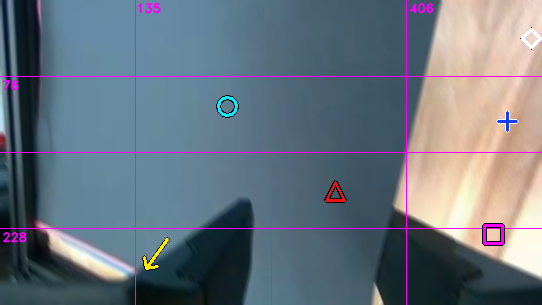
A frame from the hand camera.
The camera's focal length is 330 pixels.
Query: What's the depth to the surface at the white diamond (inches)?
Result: about 5.4 in
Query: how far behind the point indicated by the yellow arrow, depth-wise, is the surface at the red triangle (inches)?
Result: about 4.4 in
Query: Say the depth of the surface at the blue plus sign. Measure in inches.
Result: about 5.8 in
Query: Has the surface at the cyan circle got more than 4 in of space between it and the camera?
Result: yes
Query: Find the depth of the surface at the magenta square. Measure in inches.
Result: about 6.2 in
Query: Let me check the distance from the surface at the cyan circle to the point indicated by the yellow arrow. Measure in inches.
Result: about 5.4 in
